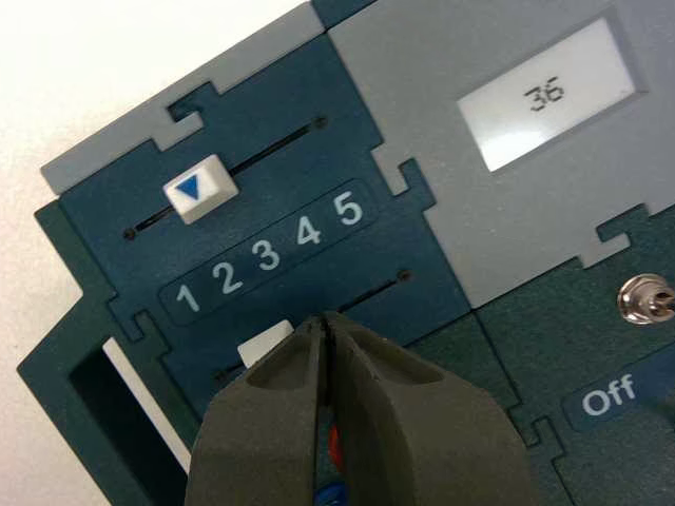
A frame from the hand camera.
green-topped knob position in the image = not in frame
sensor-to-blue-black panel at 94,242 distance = 141 mm
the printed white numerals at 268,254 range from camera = 146 mm
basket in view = 0
